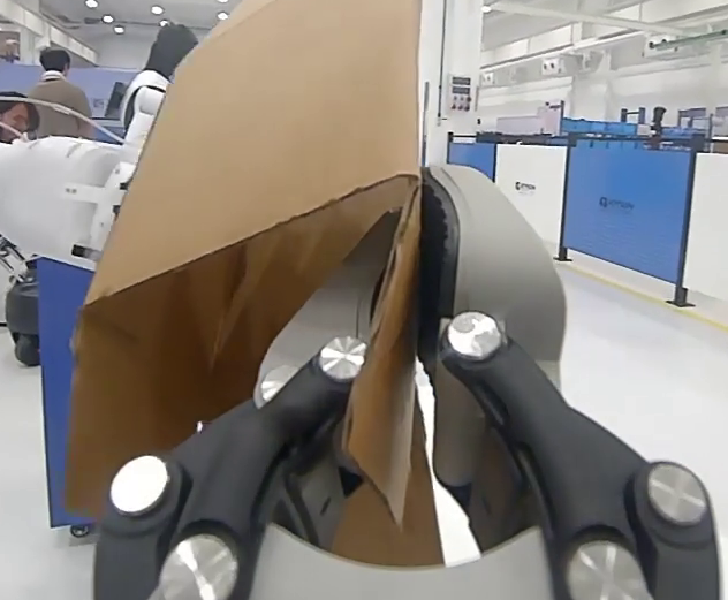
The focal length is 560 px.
closer to camera: pixel (697, 453) or the carton wall at (283, 180)? carton wall at (283, 180)
Now find how far pixel (19, 567) is from the carton wall at (283, 180). Use meters. Digits only. 1.82
Depth of pixel (83, 503) from the viewer? Use meters. Digits only. 0.14
What distance is pixel (713, 237) from the camera at? Use meters. Digits only. 3.49
how far apart pixel (83, 503) and pixel (606, 174)
Use meters. Digits only. 4.79
